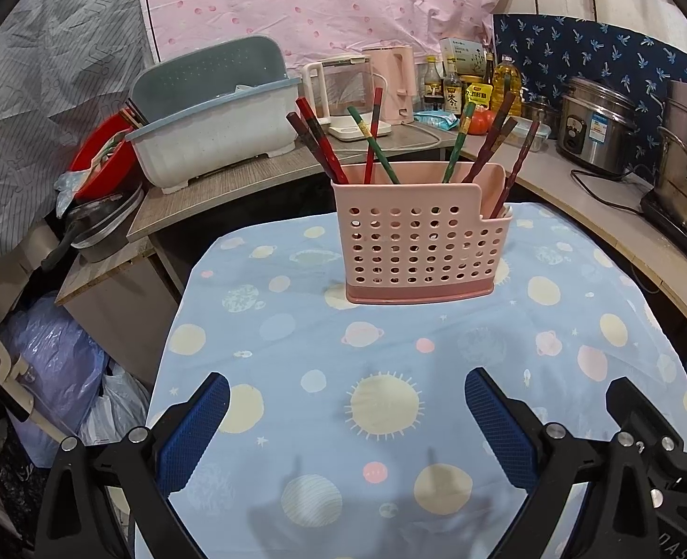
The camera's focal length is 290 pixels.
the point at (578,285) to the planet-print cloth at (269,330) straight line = 41 centimeters
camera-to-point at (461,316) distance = 30 centimeters
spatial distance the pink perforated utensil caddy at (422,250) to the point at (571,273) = 26 centimeters
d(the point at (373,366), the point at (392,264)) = 11 centimeters
